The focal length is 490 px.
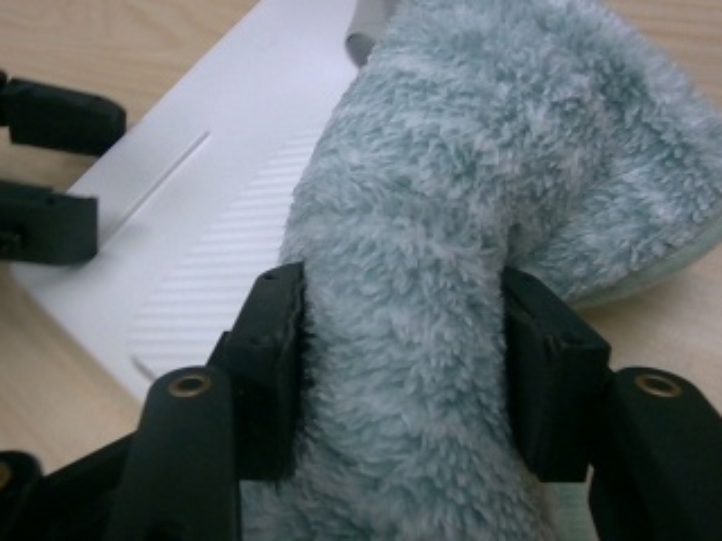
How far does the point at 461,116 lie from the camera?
0.290 ft

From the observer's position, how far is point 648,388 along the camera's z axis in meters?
0.07

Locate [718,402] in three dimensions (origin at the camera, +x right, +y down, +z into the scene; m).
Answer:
(0.078, 0.029, 0.108)

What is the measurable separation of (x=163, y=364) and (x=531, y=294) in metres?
0.08

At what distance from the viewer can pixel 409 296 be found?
3.13 inches

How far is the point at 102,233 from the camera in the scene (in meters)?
0.16

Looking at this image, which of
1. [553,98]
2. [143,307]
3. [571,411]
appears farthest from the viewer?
[143,307]

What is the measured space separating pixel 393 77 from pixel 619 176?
4.8 centimetres

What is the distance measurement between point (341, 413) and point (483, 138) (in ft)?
0.17

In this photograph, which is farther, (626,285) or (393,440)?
(626,285)

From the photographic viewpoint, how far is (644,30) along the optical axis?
0.17 meters

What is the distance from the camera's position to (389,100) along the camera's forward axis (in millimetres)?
93

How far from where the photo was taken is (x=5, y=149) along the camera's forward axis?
226 mm

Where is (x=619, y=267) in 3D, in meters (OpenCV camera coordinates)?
(0.050, -0.001, 0.095)

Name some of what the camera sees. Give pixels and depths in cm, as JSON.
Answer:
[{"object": "cloth", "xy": [504, 125], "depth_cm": 8.8}]

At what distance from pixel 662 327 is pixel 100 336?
0.494 ft

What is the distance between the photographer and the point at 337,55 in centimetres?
17.6

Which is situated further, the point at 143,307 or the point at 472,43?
the point at 143,307
